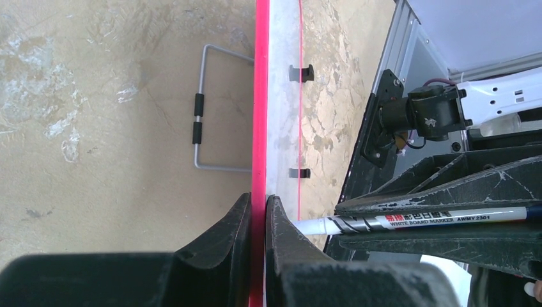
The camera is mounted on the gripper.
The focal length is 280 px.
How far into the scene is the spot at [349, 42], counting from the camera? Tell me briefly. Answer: Roughly 511 millimetres.
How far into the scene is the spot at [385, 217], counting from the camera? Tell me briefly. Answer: Roughly 139 millimetres.
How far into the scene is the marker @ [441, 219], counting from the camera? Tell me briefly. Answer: Roughly 129 millimetres.
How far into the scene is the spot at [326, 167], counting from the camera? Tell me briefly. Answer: Roughly 462 millimetres.
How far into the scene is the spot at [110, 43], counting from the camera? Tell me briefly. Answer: Roughly 279 millimetres.
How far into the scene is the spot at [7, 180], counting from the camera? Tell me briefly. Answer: Roughly 231 millimetres.
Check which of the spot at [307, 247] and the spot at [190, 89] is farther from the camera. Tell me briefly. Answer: The spot at [190, 89] is farther.
